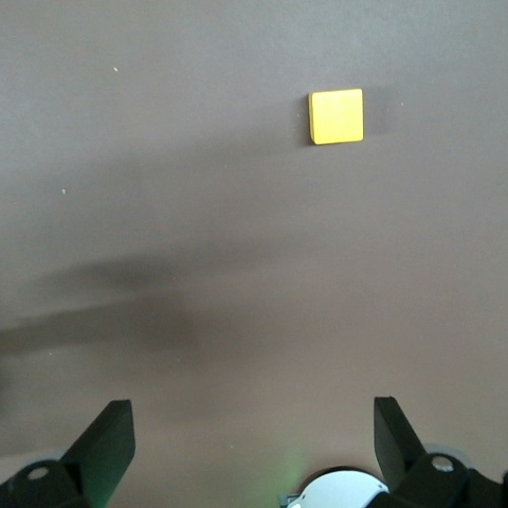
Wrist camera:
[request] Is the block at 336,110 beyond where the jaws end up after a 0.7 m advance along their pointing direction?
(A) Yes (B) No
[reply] B
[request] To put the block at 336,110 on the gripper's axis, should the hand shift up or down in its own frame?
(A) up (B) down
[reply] A
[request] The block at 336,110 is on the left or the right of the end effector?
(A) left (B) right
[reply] B
